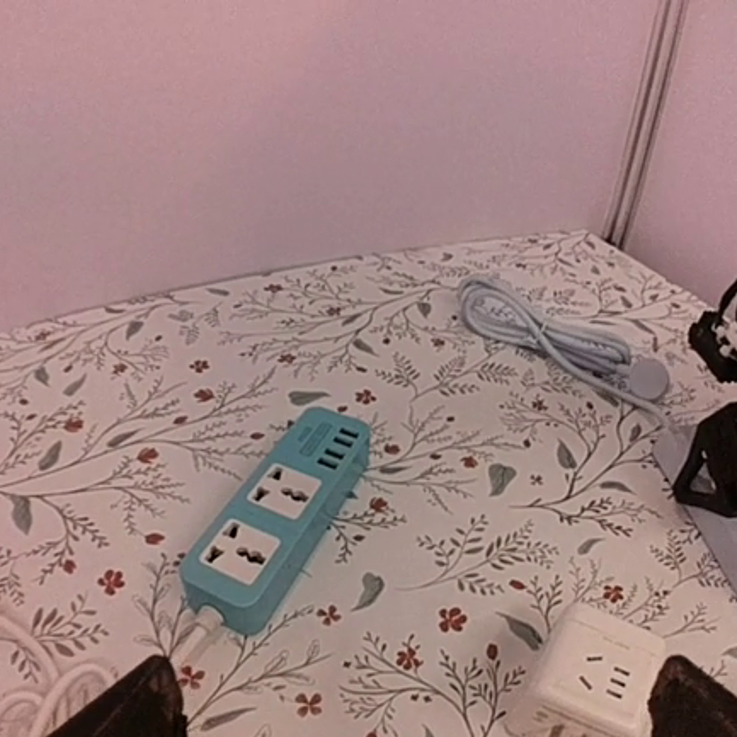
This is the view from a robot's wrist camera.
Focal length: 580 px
Carrying the adapter at pixel (x=244, y=562) to the white plug at pixel (x=581, y=707) means a horizontal move to the right in the frame.
Along the image's vertical axis, the adapter at pixel (x=244, y=562) is displaced from the white plug at pixel (x=581, y=707) in this direction: up.
